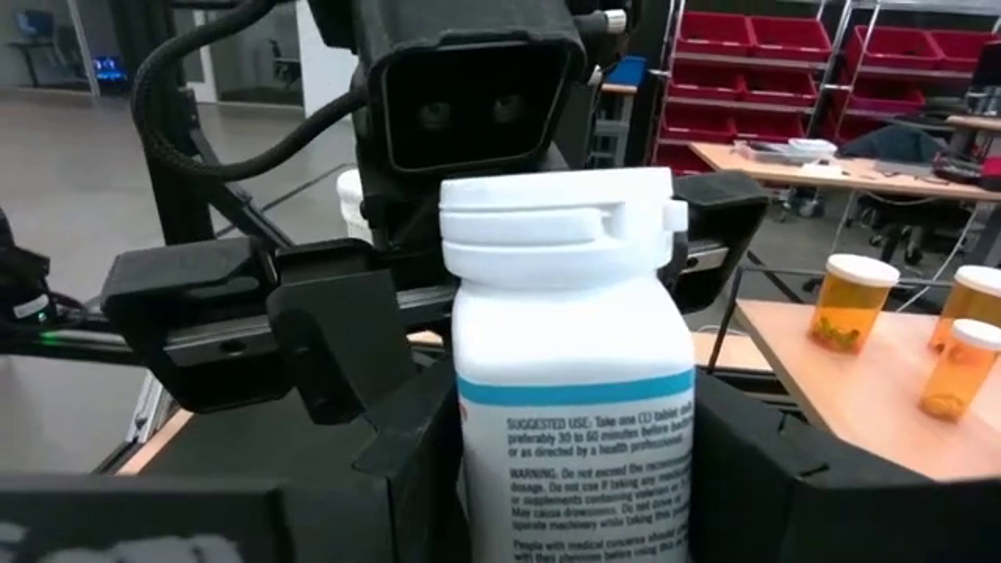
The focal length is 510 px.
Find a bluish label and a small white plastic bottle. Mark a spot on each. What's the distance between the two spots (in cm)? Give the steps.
Bluish label: pixel (623, 391), depth ≈ 7.3 cm
Small white plastic bottle: pixel (574, 357), depth ≈ 7.2 cm
Offset across the image ≈ 0.9 cm
Depth offset = 7.3 - 7.2 = 0.1 cm
Total distance = √(offset across the image² + depth offset²) = √(0.9² + 0.1²) = 0.9 cm
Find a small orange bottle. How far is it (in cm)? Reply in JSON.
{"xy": [967, 358], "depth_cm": 30.1}
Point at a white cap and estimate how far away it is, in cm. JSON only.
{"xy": [856, 268], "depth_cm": 36.9}
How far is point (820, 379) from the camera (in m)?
0.35
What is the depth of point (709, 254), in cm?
16.1
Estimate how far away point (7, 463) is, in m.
1.45
